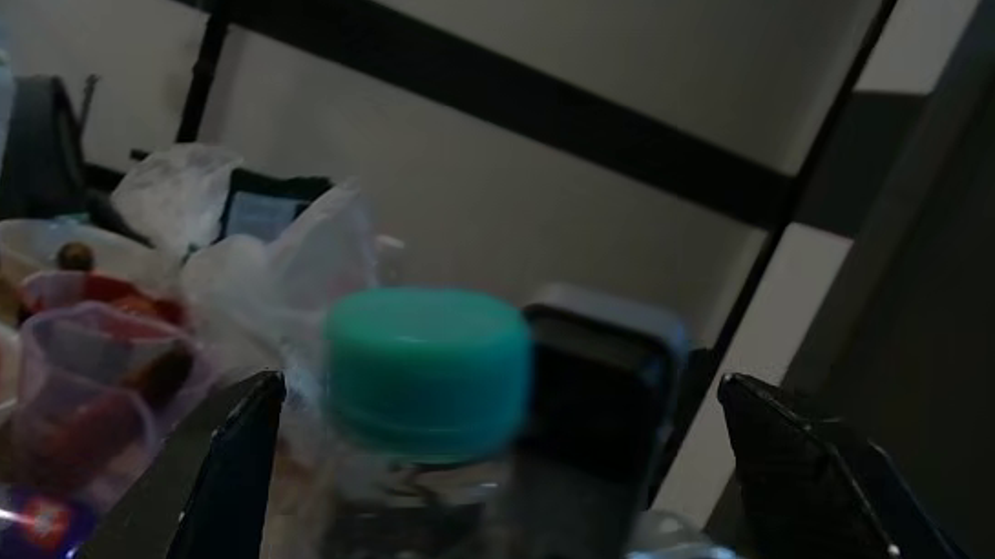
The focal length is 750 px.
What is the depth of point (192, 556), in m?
0.07
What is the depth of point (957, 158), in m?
0.98
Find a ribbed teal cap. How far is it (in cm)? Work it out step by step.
Location: (429, 366)
Edges: (329, 375), (530, 375)
Size in the image = 530 − 329 = 201 px
Real size ≈ 2.7 cm
Distance = focal length × real size ÷ size in the image = 750 × 2.7 ÷ 201 = 10.1 cm
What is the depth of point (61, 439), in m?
0.40
